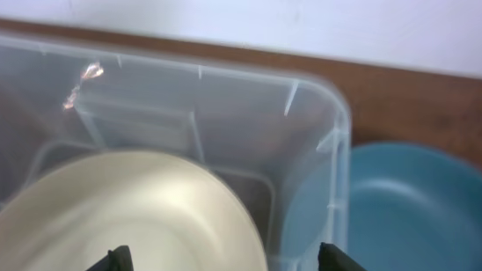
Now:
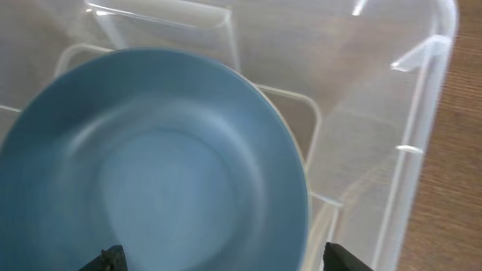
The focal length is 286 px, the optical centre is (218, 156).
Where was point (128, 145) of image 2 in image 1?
[103, 227]
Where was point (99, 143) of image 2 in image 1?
[75, 228]
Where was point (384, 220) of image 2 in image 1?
out of view
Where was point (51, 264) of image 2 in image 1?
out of view
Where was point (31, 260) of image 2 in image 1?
out of view
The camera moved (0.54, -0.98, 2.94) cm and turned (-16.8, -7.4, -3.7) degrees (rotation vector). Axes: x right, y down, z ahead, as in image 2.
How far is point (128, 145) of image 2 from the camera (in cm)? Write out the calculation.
Match in image 1: (103, 227)
Lens distortion: small
Without the rotation = (103, 227) rotated by (16.8, 7.4, 3.7) degrees = (145, 135)
Parallax in x = 145 - 128 = 17 px
Pixels from centre = 145 - 218 = -73 px
Depth = (focal length * move right - pixels from centre * move ahead) / parallax = (286 * 0.54 - (-73) * 2.94) / 17 = (154.44 - (-214.62)) / 17 = 369.06 / 17 = 21.7 cm
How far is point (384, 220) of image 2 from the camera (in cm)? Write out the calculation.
Match in image 1: out of view, so can't triangulate
Estimated depth ≈ 22.7 cm
